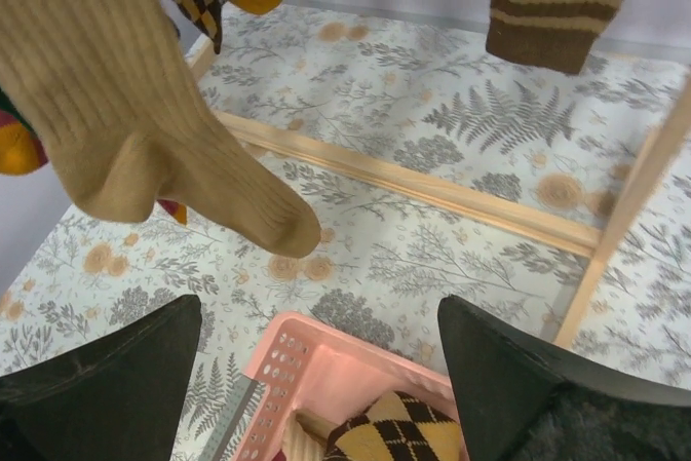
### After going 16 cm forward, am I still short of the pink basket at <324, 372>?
no

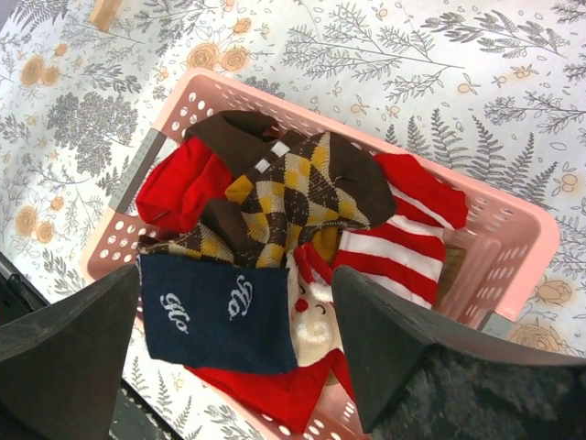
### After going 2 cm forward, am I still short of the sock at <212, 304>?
yes

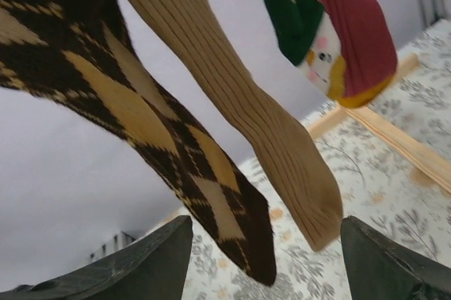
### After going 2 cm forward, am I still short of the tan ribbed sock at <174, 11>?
yes

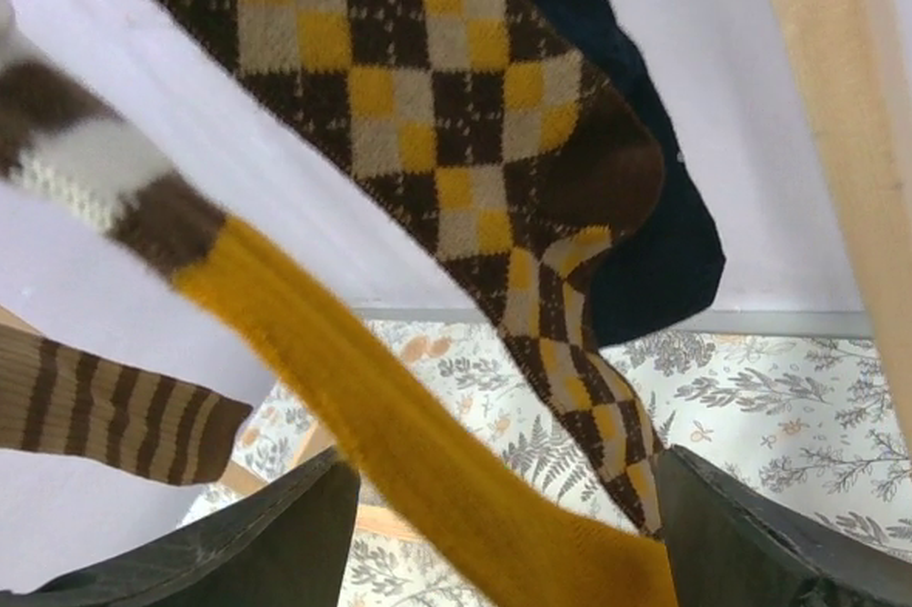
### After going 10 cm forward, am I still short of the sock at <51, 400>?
yes

